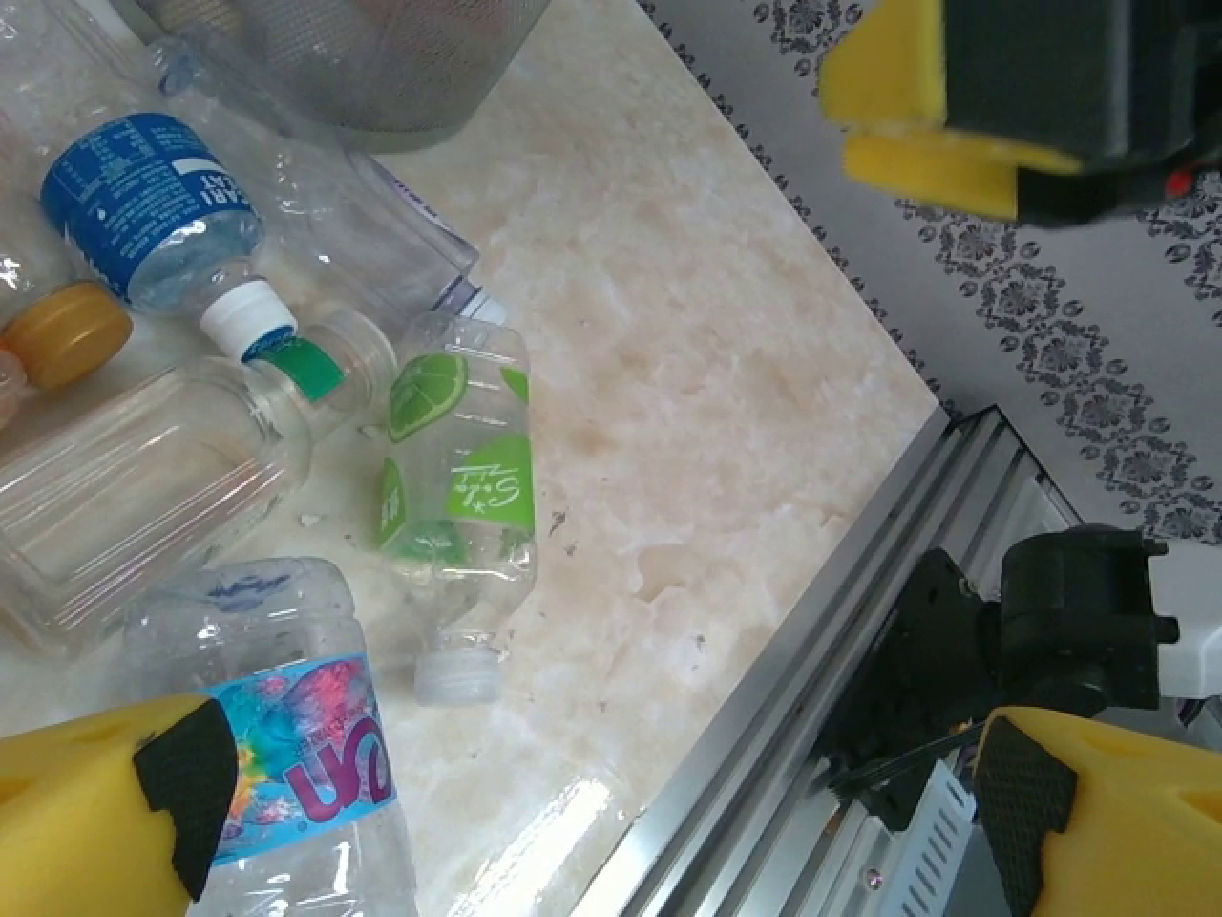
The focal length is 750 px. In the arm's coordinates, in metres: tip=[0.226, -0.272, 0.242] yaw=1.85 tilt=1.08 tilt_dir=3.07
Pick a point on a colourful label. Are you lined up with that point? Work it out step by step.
Colourful label: pixel (302, 717)
Spot straight below the gripper: (302, 819)
Gap right in the image ≈ -0.006 m
Gap up in the image ≈ 0.027 m
Image right, in the arm's axes = (cos(yaw), sin(yaw)) = (cos(1.85), sin(1.85)) = (-0.276, 0.961)
Image up, in the arm's axes = (-sin(yaw), cos(yaw)) = (-0.961, -0.276)
Move = gap right · image right + gap up · image up = -0.006 · (-0.276, 0.961) + 0.027 · (-0.961, -0.276) = (-0.024, -0.013) m
New position = tip + move = (0.226, -0.272) + (-0.024, -0.013) = (0.202, -0.285) m
Distance to move = √((-0.024)² + (-0.013)²) = 0.027 m
Lined up (within 0.02 m)? 0.027 ≥ 0.02, so no
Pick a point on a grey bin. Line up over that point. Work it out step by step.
Grey bin: pixel (396, 71)
Spot straight below the gripper: (302, 819)
Gap right in the image ≈ -0.021 m, after correcting for the viewing angle (in raw pixels, the point is right of the landing spot)
Gap up in the image ≈ 0.326 m
Image right, in the arm's axes = (cos(yaw), sin(yaw)) = (cos(1.85), sin(1.85)) = (-0.276, 0.961)
Image up, in the arm's axes = (-sin(yaw), cos(yaw)) = (-0.961, -0.276)
Move = gap right · image right + gap up · image up = -0.021 · (-0.276, 0.961) + 0.326 · (-0.961, -0.276) = (-0.307, -0.110) m
New position = tip + move = (0.226, -0.272) + (-0.307, -0.110) = (-0.081, -0.382) m
Distance to move = √((-0.307)² + (-0.110)²) = 0.326 m
Already lined up (within 0.02 m)? 0.326 ≥ 0.02, so no
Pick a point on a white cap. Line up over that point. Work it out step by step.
White cap: pixel (249, 319)
Spot straight below the gripper: (302, 819)
Gap right in the image ≈ -0.049 m
Gap up in the image ≈ 0.173 m
Image right, in the arm's axes = (cos(yaw), sin(yaw)) = (cos(1.85), sin(1.85)) = (-0.276, 0.961)
Image up, in the arm's axes = (-sin(yaw), cos(yaw)) = (-0.961, -0.276)
Move = gap right · image right + gap up · image up = -0.049 · (-0.276, 0.961) + 0.173 · (-0.961, -0.276) = (-0.153, -0.095) m
New position = tip + move = (0.226, -0.272) + (-0.153, -0.095) = (0.073, -0.367) m
Distance to move = √((-0.153)² + (-0.095)²) = 0.180 m
Already lined up (within 0.02 m)? 0.180 ≥ 0.02, so no
